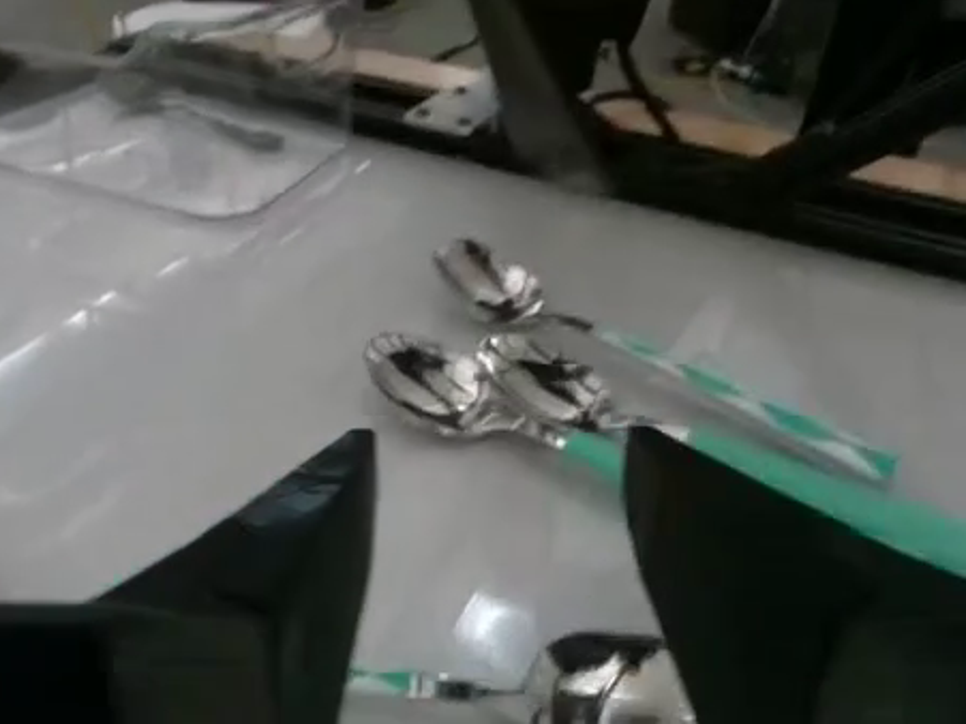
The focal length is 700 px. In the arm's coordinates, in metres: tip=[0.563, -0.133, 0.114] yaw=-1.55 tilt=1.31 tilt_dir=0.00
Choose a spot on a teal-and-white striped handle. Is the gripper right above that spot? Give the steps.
Teal-and-white striped handle: at (810, 438)
Spot straight below the gripper: below the picture
Offset right in the picture ≈ 0.132 m
Offset up in the picture ≈ 0.103 m
Picture right, in the arm's axes = (cos(yaw), sin(yaw)) = (cos(-1.55), sin(-1.55)) = (0.021, -1.000)
Picture up, in the arm's axes = (-sin(yaw), cos(yaw)) = (1.000, 0.021)
Move = offset right × picture right + offset up × picture up = 0.132 × (0.021, -1.000) + 0.103 × (1.000, 0.021) = (0.106, -0.130) m
Goal = tip + move = (0.563, -0.133) + (0.106, -0.130) = (0.669, -0.263) m
Distance to move = √(0.106² + (-0.130)²) = 0.168 m
Lined up (within 0.02 m)? 0.168 ≥ 0.02, so no
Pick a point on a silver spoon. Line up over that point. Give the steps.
Silver spoon: at (500, 288)
Spot straight below the gripper: below the picture
Offset right in the picture ≈ 0.028 m
Offset up in the picture ≈ 0.196 m
Picture right, in the arm's axes = (cos(yaw), sin(yaw)) = (cos(-1.55), sin(-1.55)) = (0.021, -1.000)
Picture up, in the arm's axes = (-sin(yaw), cos(yaw)) = (1.000, 0.021)
Move = offset right × picture right + offset up × picture up = 0.028 × (0.021, -1.000) + 0.196 × (1.000, 0.021) = (0.197, -0.024) m
Goal = tip + move = (0.563, -0.133) + (0.197, -0.024) = (0.760, -0.157) m
Distance to move = √(0.197² + (-0.024)²) = 0.198 m
Lined up already (within 0.02 m)? 0.198 ≥ 0.02, so no
